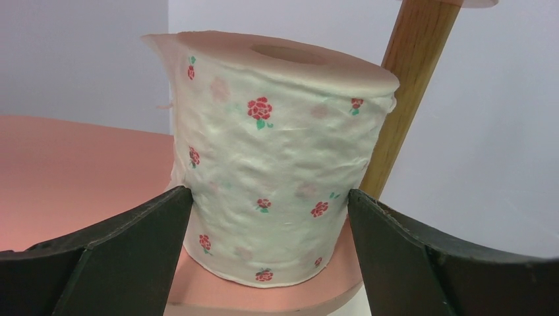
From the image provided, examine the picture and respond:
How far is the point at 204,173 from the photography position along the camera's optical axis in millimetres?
128

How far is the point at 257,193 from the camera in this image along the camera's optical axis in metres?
0.12

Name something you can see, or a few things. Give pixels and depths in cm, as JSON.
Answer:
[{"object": "wooden post", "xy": [409, 85], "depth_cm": 16.3}, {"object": "upright rose-printed roll", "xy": [277, 131], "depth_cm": 10.8}]

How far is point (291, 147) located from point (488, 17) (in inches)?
15.07

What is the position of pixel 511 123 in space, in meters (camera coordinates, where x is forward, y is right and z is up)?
(0.376, 0.311, 0.051)

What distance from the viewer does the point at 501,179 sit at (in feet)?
1.33

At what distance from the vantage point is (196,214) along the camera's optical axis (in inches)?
5.70

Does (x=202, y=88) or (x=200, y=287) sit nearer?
(x=202, y=88)

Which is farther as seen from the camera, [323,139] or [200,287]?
[200,287]

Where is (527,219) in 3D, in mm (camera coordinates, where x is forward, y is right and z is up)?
(413, 365, -85)

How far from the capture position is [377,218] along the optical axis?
10.5 cm

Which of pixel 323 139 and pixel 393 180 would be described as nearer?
pixel 323 139

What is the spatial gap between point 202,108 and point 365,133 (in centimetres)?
6.8

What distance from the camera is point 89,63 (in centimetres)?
49.9

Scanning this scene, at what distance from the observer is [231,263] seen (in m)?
0.15

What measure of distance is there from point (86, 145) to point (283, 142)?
0.22 metres

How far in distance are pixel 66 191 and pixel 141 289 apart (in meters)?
0.14

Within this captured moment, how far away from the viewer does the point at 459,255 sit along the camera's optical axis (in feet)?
0.20
